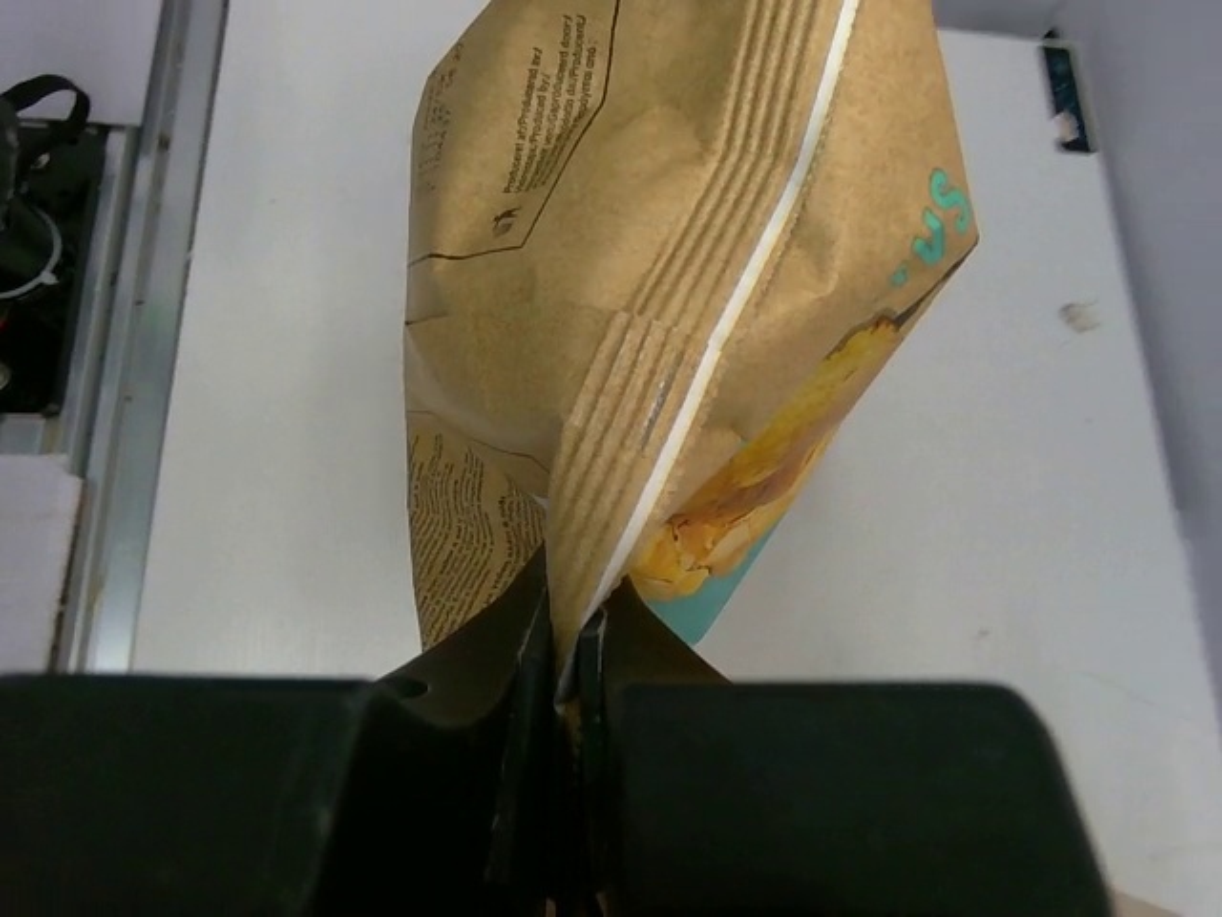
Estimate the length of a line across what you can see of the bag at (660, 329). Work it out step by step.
Physical size ~ 9.0 cm
Opposite edges: (405, 329), (911, 329)
Apparent size = 911 - 405 = 506 px
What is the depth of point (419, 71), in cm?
55.3
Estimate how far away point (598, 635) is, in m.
0.10
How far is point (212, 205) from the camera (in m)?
0.50
